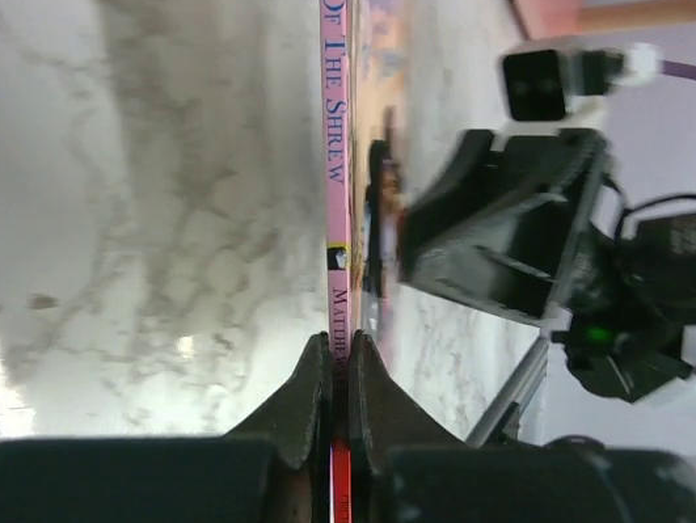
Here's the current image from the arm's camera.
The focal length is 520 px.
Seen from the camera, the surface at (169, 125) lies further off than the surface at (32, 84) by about 1.7 inches.
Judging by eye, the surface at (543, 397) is 36.7 inches from the camera.
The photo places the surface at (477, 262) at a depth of 8.9 inches.
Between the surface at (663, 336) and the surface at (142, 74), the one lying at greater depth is the surface at (663, 336).
